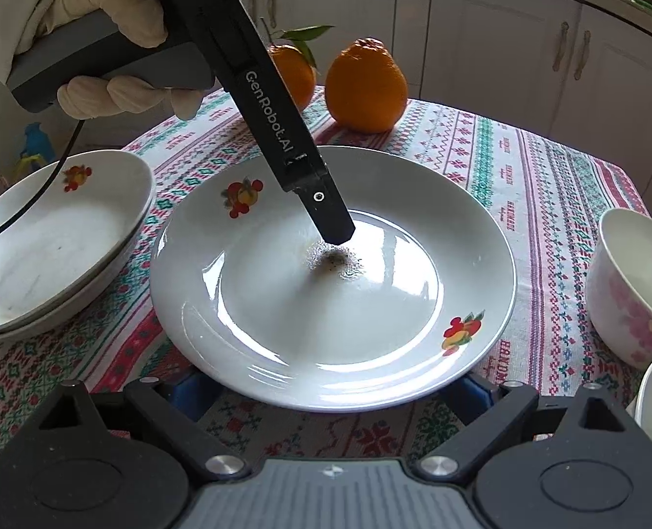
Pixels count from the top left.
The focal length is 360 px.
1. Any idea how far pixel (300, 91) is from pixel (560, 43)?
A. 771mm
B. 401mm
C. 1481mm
A.
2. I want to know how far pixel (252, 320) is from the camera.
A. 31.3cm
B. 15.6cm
B.
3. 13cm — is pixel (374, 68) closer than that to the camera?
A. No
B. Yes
A.
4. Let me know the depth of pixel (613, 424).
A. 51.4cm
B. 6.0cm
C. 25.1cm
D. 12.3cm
B.
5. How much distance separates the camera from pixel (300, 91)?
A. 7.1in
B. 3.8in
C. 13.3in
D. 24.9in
C.
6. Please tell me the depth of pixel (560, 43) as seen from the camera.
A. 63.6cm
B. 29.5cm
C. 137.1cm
A.
